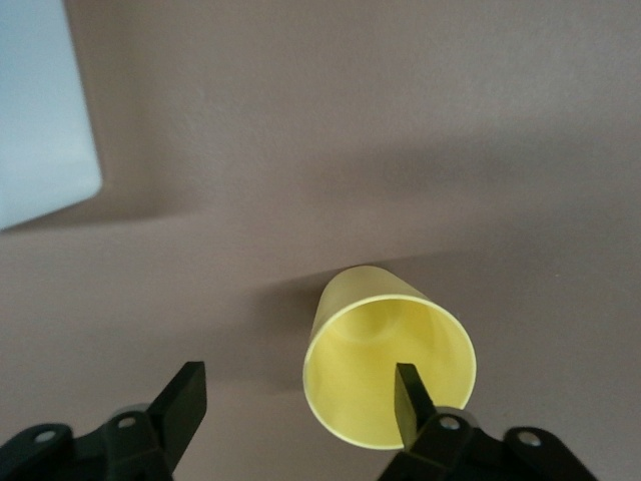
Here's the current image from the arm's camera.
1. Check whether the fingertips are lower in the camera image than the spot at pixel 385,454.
no
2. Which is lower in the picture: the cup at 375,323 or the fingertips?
the fingertips
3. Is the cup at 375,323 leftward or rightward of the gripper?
right
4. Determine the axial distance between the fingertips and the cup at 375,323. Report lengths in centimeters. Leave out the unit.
8.7
